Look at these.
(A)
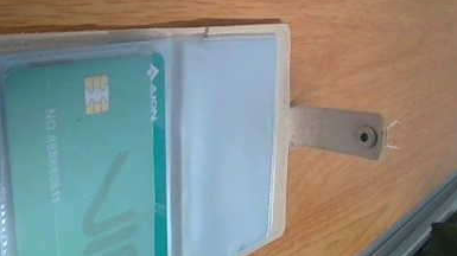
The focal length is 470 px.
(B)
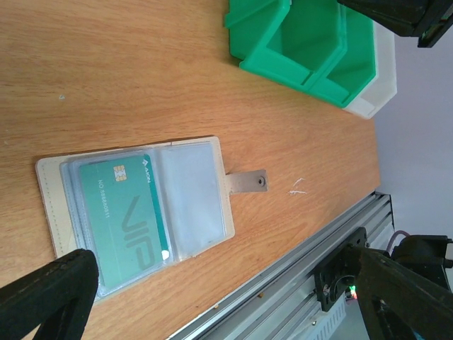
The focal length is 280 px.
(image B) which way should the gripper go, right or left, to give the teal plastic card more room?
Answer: Right.
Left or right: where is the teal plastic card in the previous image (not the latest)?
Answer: Left.
